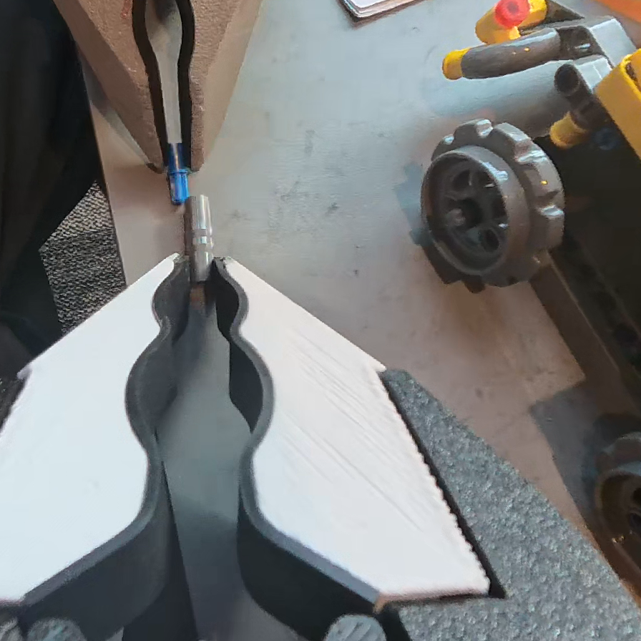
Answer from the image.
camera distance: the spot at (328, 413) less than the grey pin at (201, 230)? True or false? True.
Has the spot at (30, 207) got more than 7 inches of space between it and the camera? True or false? True.
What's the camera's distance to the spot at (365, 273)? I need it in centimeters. 16.2
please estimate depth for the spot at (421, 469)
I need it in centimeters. 8.3
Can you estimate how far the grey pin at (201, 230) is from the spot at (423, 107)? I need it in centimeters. 7.9
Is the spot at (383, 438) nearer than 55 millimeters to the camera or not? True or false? False.
